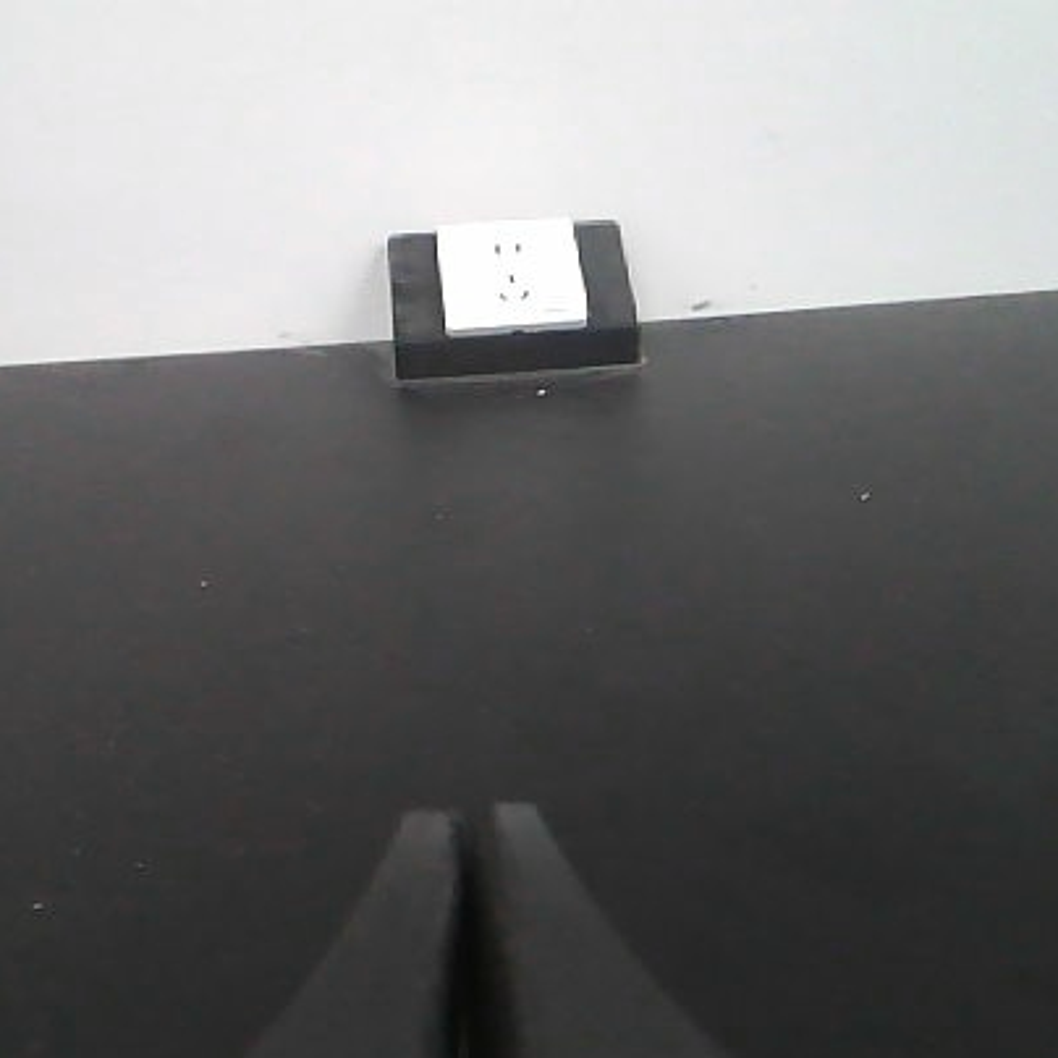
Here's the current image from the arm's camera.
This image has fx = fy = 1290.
The range from the camera to the wall socket located at [514, 268] is seven hundred seventy-six millimetres.
The real-world width of the wall socket located at [514, 268] is close to eighty-five millimetres.
